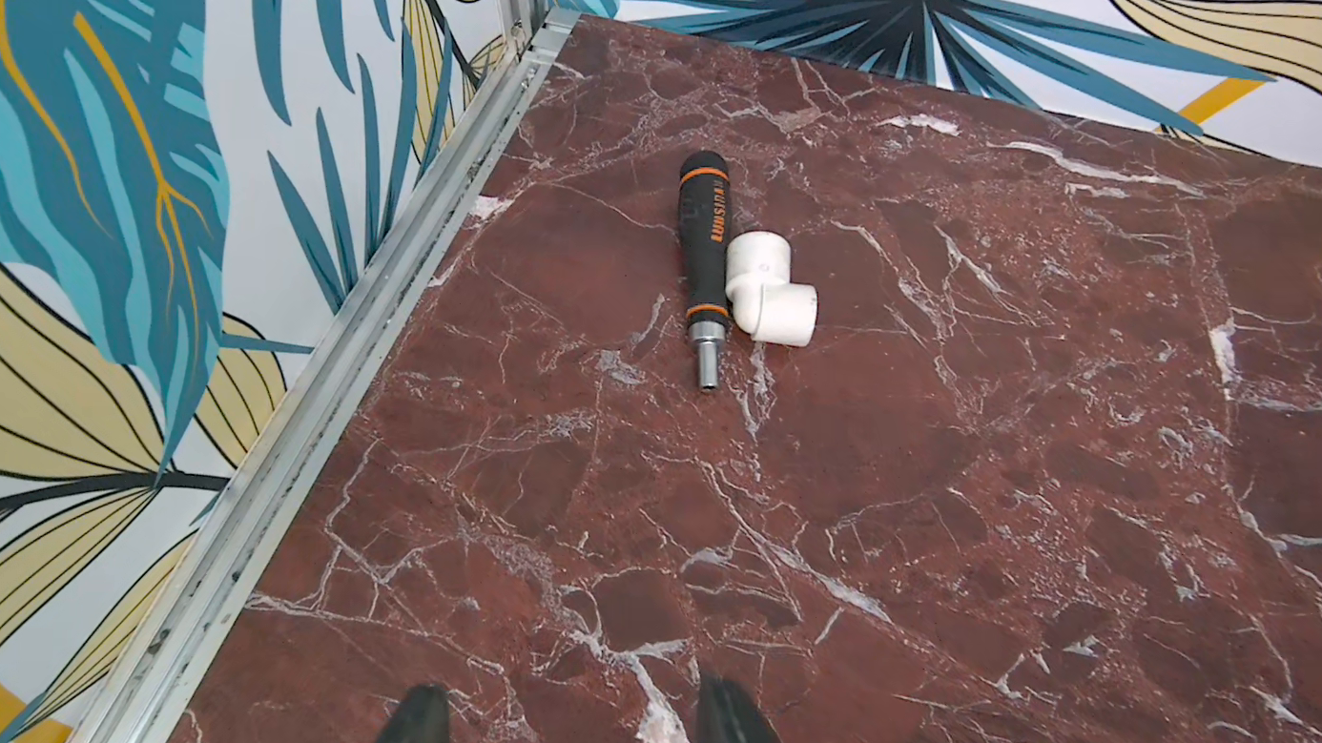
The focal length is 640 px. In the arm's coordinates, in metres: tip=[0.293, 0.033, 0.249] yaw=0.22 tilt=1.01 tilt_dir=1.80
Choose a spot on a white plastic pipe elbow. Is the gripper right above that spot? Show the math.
White plastic pipe elbow: pixel (772, 305)
Spot straight below the gripper: (576, 738)
Offset right in the picture ≈ 0.113 m
Offset up in the picture ≈ 0.200 m
Picture right, in the arm's axes = (cos(yaw), sin(yaw)) = (cos(0.22), sin(0.22)) = (0.976, 0.218)
Picture up, in the arm's axes = (-sin(yaw), cos(yaw)) = (-0.218, 0.976)
Move = offset right × picture right + offset up × picture up = 0.113 × (0.976, 0.218) + 0.200 × (-0.218, 0.976) = (0.067, 0.220) m
Target = tip + move = (0.293, 0.033) + (0.067, 0.220) = (0.360, 0.253) m
Length of the move = √(0.067² + 0.220²) = 0.230 m
Lined up (within 0.02 m)? 0.230 ≥ 0.02, so no
